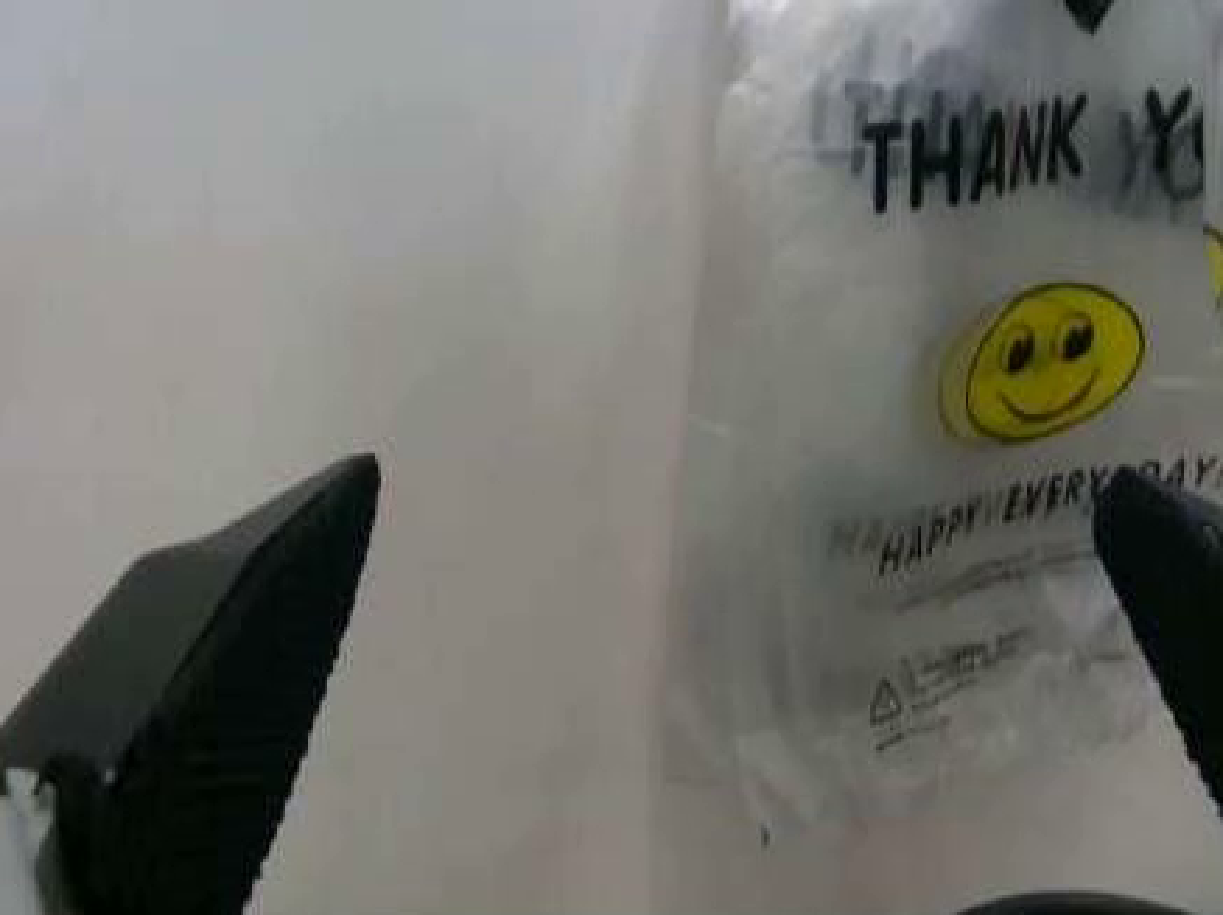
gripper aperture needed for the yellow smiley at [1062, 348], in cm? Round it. About 7 cm.
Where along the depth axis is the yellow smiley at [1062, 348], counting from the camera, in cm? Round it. About 47 cm.
